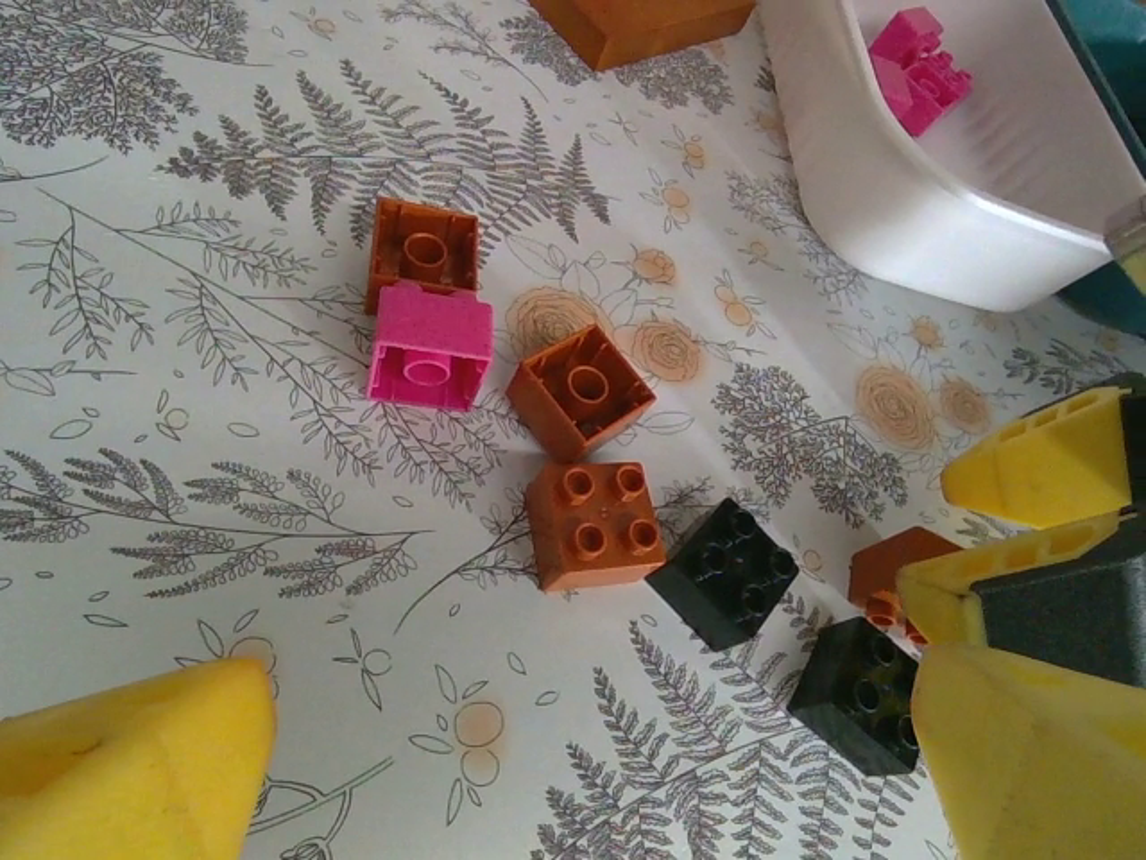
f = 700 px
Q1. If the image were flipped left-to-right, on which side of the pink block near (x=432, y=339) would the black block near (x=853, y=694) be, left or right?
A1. Left

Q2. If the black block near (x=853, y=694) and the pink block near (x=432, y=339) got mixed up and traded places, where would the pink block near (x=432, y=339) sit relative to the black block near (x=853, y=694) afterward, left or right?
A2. Right

